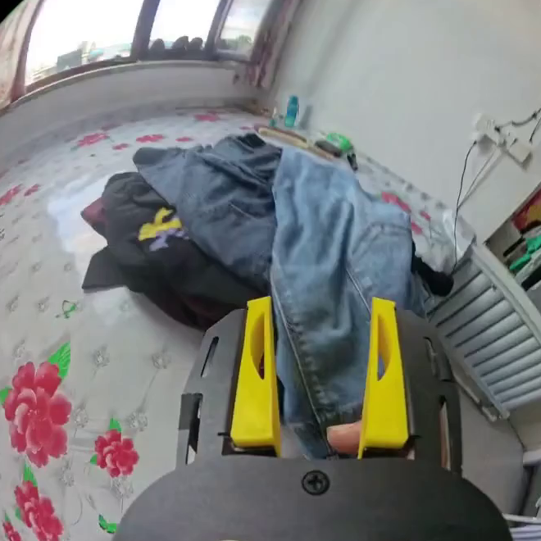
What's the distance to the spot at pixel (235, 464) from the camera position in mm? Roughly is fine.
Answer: 44 millimeters
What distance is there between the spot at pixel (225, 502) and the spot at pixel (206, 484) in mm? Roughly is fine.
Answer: 7 millimeters
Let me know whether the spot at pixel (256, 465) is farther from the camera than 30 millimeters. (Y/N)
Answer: Y
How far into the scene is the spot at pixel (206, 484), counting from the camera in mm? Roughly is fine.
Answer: 40 millimeters
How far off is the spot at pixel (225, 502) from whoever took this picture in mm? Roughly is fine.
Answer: 35 millimeters
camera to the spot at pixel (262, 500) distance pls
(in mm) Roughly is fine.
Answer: 35 millimeters
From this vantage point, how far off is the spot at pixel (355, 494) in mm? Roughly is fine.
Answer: 33 millimeters
